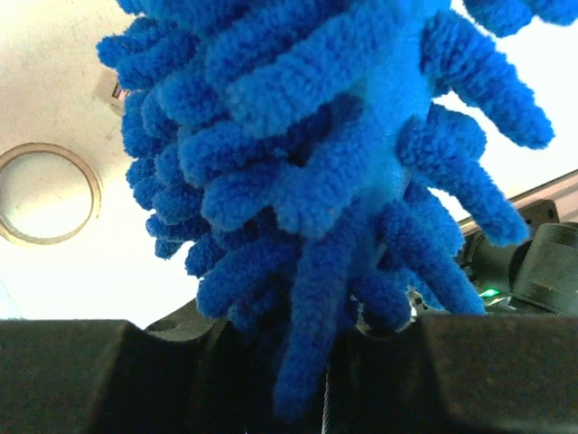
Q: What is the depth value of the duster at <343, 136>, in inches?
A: 2.6
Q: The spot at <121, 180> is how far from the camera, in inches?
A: 12.6
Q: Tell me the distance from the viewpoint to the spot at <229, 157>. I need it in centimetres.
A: 6.8
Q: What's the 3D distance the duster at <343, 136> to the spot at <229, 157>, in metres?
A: 0.022
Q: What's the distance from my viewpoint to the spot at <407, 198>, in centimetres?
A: 8.4
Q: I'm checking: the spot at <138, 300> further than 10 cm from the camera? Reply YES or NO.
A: YES
